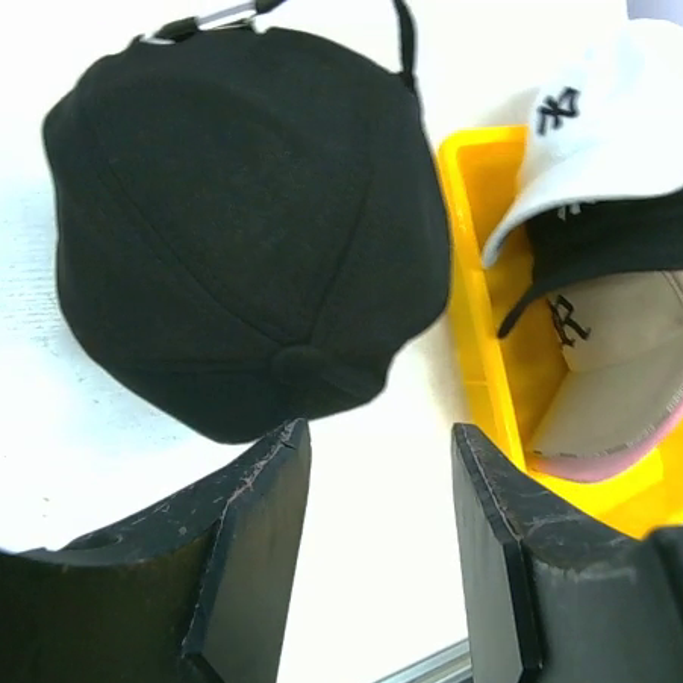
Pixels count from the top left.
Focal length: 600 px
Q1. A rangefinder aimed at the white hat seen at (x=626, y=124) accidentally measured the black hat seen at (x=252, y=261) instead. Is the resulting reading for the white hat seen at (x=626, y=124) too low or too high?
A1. too low

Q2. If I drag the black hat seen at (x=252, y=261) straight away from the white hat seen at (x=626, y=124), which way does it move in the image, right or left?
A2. left

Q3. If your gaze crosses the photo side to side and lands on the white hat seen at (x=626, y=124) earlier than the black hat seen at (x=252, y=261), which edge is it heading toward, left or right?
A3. left

